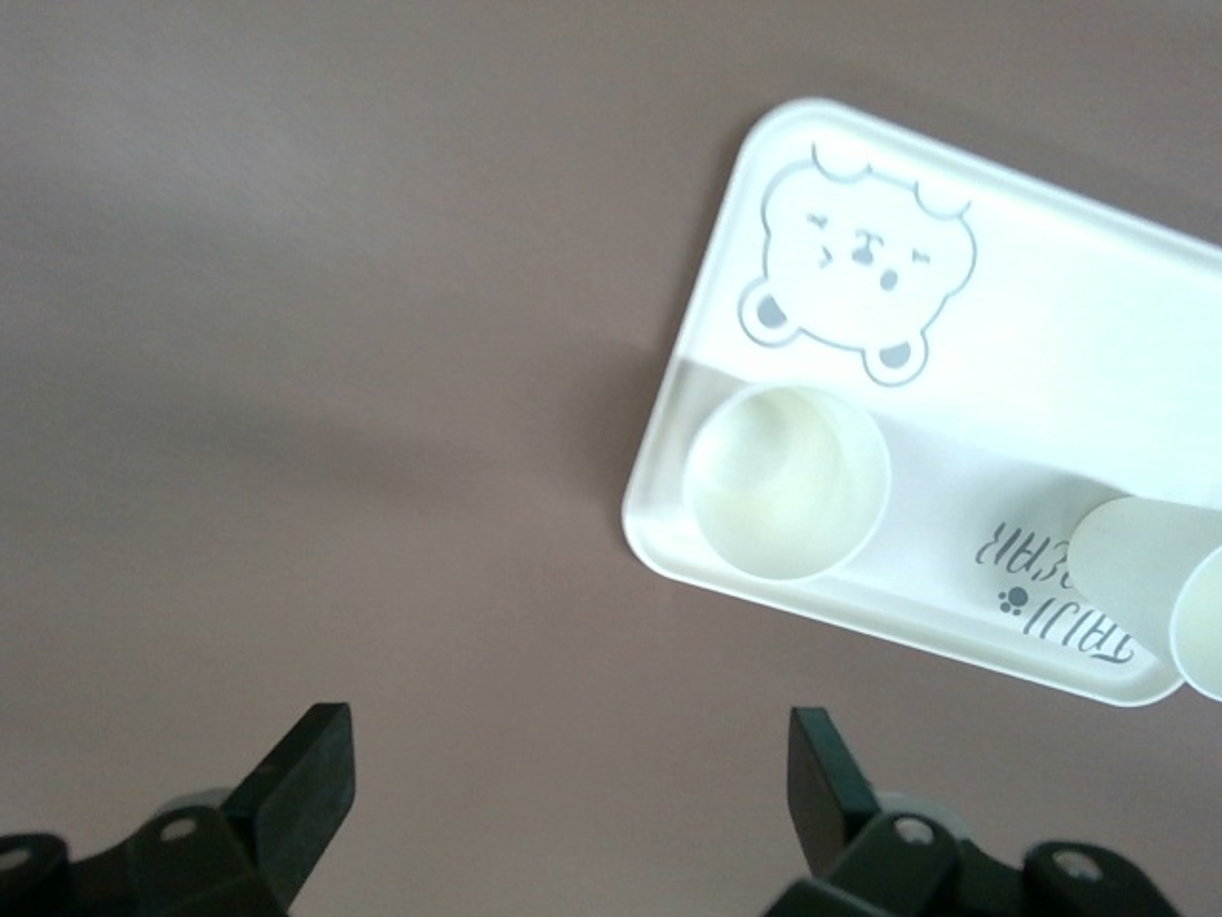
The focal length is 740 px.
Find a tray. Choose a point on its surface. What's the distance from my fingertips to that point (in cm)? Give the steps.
Where the fingertips would meet: pixel (570, 746), depth ≈ 16.4 cm
Tray: pixel (1127, 308), depth ≈ 34.6 cm
Forward = object depth - fingertip depth = 34.6 - 16.4 = 18.2 cm
Right of the fingertips ≈ 25.1 cm
Down from the fingertips ≈ -13.7 cm
Straight-line distance = √(forward² + right² + down²) = √(18.2² + 25.1² + (-13.7)²) = 33.9 cm
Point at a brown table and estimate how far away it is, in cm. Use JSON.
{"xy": [287, 346], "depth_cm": 33.4}
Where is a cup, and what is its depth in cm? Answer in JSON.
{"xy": [787, 482], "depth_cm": 35.0}
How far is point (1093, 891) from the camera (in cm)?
9.0
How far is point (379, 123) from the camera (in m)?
0.317
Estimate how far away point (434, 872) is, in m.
0.393
